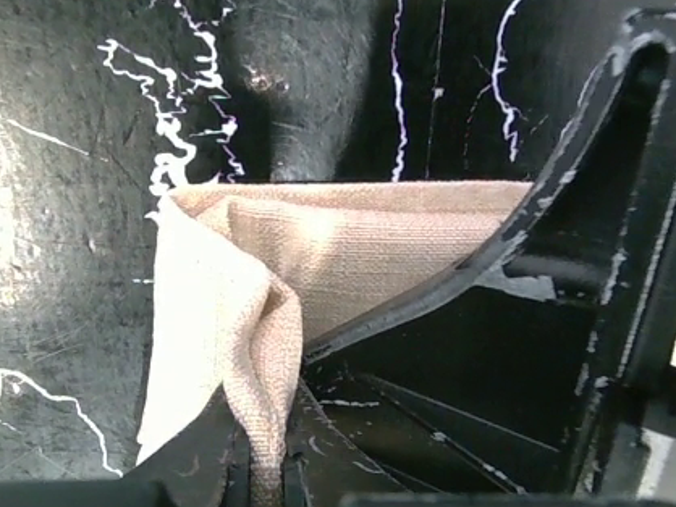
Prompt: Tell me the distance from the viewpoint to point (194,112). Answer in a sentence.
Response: I'd estimate 140mm.

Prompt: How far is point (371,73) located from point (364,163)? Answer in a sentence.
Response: That's roughly 20mm.

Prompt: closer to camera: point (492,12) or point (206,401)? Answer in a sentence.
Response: Point (206,401) is closest.

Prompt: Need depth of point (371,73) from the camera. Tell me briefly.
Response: Somewhere near 147mm.

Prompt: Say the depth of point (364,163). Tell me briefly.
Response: 154mm from the camera.

